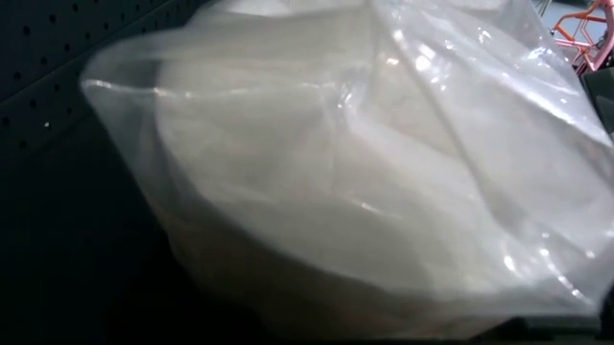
1. What's the range from the camera to point (x=76, y=69)?
0.291 meters
2. Tell me the distance from the viewpoint to point (x=33, y=175).
0.250 meters
3. How distant is point (x=76, y=69) from point (x=33, y=175)?
0.105 meters
